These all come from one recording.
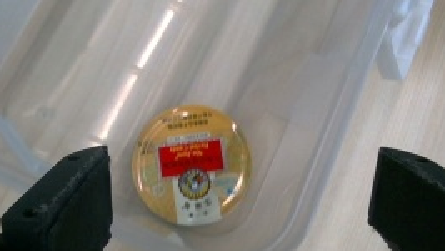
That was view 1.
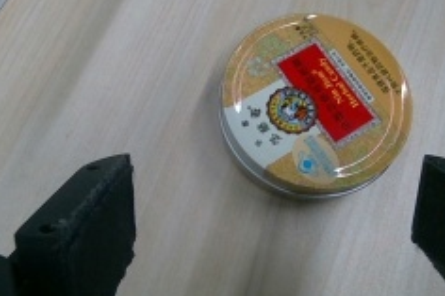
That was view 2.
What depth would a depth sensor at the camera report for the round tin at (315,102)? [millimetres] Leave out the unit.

147

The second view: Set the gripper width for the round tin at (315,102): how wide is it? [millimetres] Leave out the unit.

69

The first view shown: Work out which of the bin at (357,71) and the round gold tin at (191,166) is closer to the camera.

round gold tin

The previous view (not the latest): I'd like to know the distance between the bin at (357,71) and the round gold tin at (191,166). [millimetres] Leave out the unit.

138

